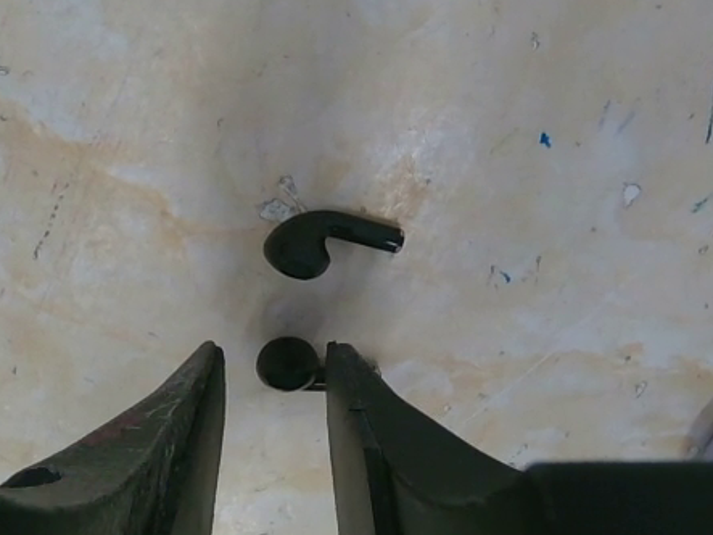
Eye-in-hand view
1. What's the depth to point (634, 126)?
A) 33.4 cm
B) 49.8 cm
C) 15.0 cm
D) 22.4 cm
C)
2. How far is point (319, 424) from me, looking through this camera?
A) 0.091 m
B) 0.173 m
B)
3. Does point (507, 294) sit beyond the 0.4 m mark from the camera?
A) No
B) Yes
A)
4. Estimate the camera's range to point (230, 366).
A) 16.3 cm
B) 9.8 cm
A)
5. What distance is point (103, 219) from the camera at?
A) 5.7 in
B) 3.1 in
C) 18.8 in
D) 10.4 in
A)
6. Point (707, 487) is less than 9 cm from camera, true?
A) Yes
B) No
A)
